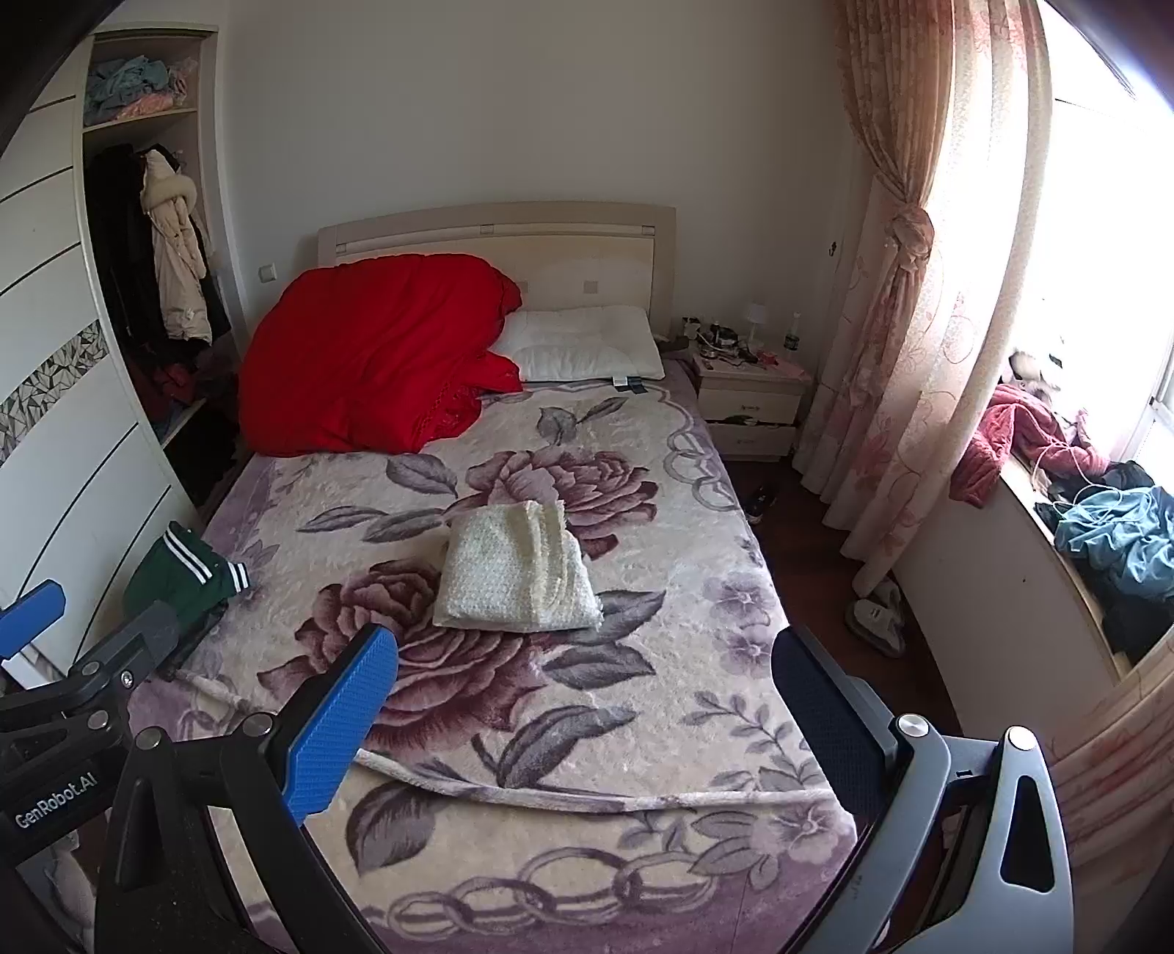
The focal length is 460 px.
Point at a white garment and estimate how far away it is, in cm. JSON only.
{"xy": [515, 574], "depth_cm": 71.3}
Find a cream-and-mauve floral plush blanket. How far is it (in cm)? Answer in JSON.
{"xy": [617, 787], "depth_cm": 52.8}
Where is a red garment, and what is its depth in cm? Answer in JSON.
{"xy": [373, 352], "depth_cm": 105.8}
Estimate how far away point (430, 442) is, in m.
1.11
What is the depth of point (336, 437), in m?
1.05
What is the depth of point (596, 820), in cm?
48.8
